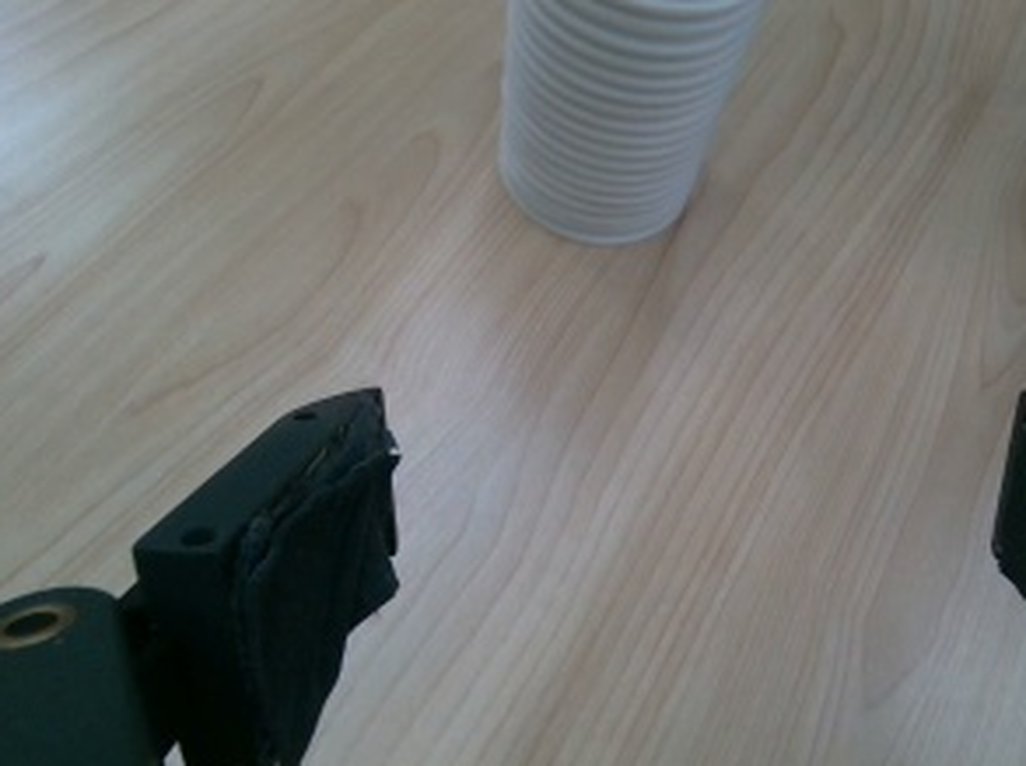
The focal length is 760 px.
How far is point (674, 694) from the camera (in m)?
0.211
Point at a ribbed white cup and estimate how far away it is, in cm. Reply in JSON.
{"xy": [621, 64], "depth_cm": 20.6}
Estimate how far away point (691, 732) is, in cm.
20.7
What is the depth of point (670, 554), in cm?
22.8
